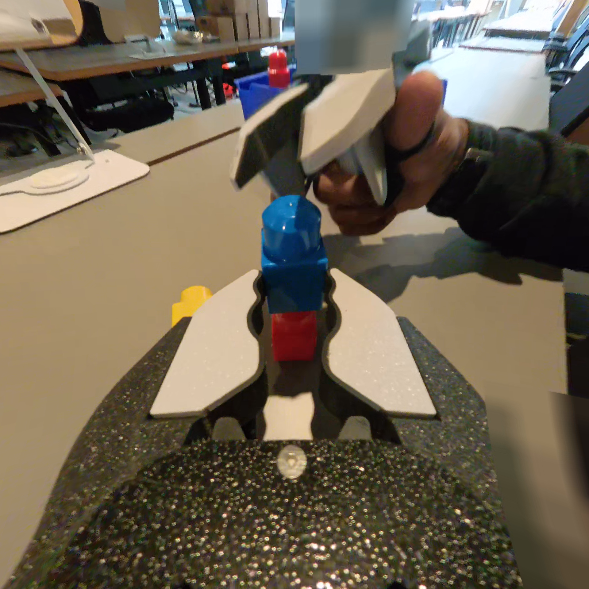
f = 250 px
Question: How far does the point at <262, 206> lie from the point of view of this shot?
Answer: About 34.4 centimeters.

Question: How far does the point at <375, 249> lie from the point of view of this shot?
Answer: About 28.5 centimeters.

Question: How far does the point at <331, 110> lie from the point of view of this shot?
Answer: About 8.8 centimeters.

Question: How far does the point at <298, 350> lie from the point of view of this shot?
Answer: About 18.1 centimeters.

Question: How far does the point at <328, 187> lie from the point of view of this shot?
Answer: About 17.2 centimeters.

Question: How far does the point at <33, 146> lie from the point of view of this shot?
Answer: About 248.8 centimeters.

